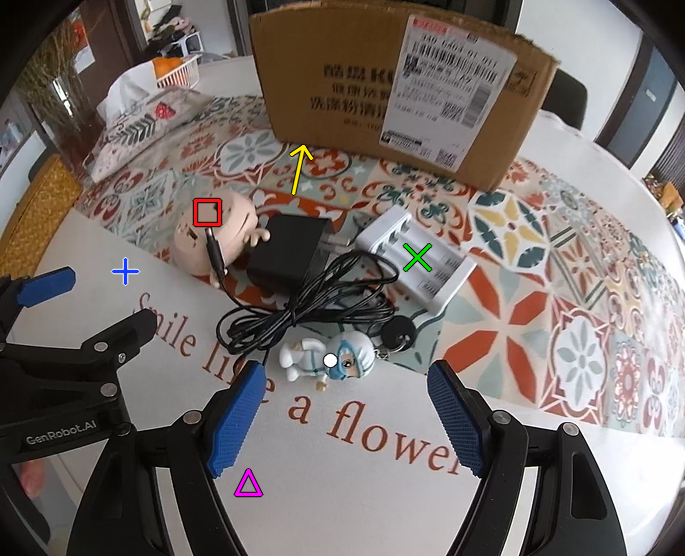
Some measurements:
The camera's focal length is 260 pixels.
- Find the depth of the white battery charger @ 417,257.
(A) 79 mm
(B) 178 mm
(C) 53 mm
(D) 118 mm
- (B) 178 mm
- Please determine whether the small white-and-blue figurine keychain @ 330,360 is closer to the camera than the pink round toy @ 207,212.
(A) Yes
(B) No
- (A) Yes
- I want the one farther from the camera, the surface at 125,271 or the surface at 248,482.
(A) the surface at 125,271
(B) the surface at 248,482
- (A) the surface at 125,271
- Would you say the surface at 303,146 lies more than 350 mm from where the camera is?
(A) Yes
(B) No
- (B) No
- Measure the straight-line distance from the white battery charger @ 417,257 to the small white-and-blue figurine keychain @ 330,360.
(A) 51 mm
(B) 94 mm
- (B) 94 mm
